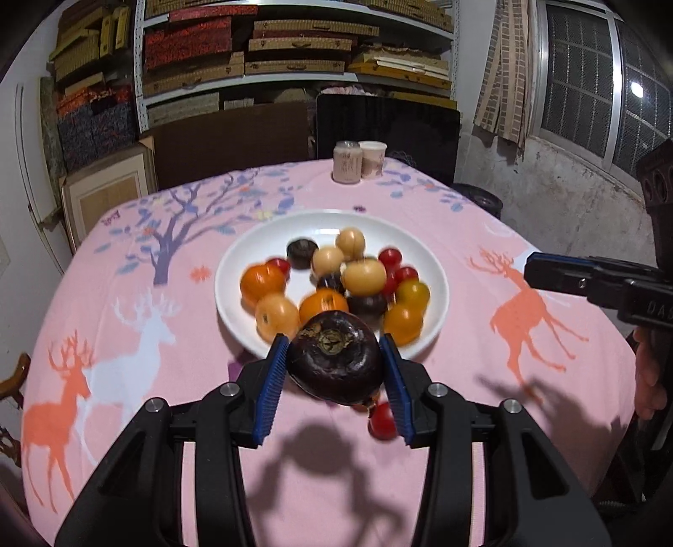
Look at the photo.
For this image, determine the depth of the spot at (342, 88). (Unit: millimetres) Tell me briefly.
In this image, the depth of the spot at (342, 88) is roughly 1180 mm.
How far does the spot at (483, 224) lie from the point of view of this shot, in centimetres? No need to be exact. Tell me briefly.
The distance from the camera to the spot at (483, 224) is 44 cm.
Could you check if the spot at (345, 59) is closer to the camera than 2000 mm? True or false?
True.
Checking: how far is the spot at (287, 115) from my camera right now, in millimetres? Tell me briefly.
From the viewpoint of this photo, the spot at (287, 115) is 1150 mm away.
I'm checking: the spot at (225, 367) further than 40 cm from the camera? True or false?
False.
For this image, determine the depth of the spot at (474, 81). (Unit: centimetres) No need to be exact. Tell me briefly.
The spot at (474, 81) is at a depth of 117 cm.
